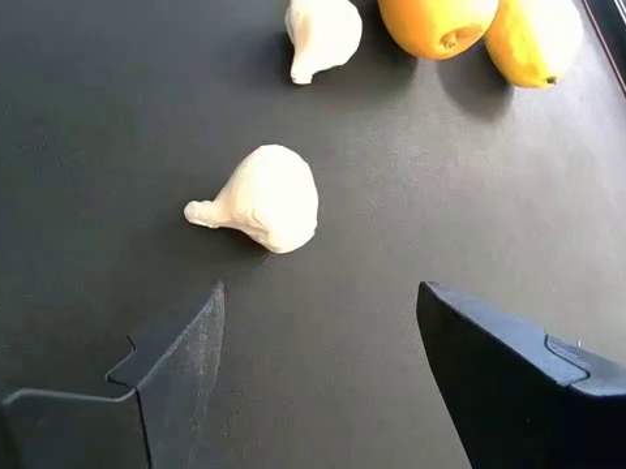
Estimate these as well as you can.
> Check whether the round yellow fruit located at (437, 26) sits less than 200 mm away from the jaw tips. Answer yes or no.
Yes
